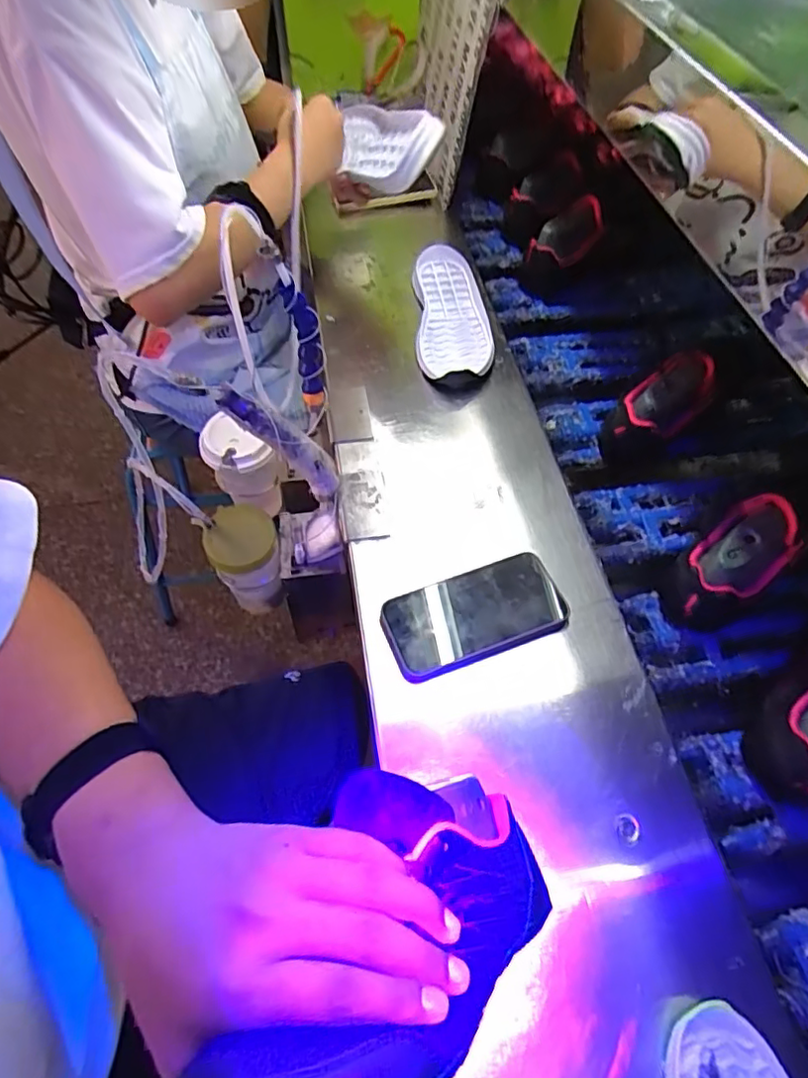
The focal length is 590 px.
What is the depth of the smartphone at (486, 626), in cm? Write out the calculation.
Opposite edges: (390, 646), (555, 586)
Actual size across the line of sight ~ 16.1 cm
Size in the image = sqrt((555 - 390)**2 + (646 - 586)**2) = 176 px
Depth = focal length * actual size / size in the image = 590 * 16.1 / 176 = 54.0 cm
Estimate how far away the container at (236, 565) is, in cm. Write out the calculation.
Opposite edges: (247, 504), (247, 611)
Actual size across the line of sight ~ 12.2 cm
Size in the image = 611 - 504 = 107 px
Depth = focal length * actual size / size in the image = 590 * 12.2 / 107 = 67.3 cm
